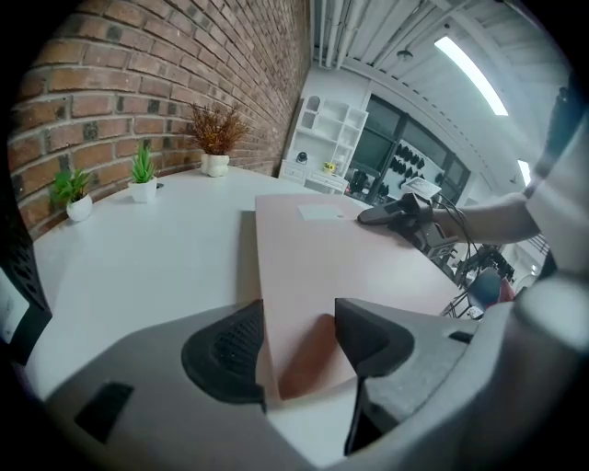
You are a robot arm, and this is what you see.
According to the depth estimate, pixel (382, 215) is 220 millimeters from the camera.
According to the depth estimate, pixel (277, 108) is 1144 millimeters from the camera.
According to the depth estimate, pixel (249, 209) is 313 millimeters from the camera.
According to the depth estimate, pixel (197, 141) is 365 millimeters from the camera.
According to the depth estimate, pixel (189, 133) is 389 millimeters from the camera.
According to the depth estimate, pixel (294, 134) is 1955 millimeters from the camera.
